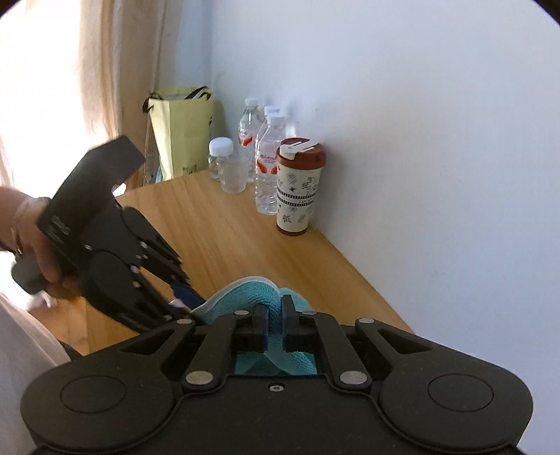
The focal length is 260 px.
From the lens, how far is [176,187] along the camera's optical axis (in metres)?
0.674

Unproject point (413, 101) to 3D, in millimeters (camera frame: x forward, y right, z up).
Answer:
(270, 183, 180)

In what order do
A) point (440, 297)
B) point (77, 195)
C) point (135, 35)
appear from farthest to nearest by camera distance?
point (135, 35), point (440, 297), point (77, 195)

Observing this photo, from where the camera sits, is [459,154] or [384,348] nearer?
[384,348]

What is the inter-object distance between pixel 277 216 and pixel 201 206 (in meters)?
0.193

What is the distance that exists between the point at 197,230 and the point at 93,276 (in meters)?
0.421

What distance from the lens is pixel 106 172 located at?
134mm

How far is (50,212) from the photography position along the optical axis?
0.125m

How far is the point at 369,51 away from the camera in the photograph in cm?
29.0

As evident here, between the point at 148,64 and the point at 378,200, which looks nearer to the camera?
the point at 378,200

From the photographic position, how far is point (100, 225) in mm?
158

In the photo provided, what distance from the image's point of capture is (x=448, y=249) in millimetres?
297

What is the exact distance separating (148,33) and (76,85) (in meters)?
0.357

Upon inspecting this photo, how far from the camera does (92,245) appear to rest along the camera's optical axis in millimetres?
143

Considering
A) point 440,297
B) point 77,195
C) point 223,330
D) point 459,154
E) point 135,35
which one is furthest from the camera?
point 135,35

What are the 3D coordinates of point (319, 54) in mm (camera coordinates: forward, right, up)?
(376, 84, 331)

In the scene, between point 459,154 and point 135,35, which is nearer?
point 459,154

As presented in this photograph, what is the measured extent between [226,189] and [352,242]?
0.344m

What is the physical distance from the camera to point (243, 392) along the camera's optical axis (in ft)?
0.167

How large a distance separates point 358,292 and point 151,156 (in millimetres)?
978

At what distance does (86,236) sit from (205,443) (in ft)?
0.524

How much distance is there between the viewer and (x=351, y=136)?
39.2 centimetres

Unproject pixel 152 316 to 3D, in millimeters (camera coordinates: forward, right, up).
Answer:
(156, -79, -50)
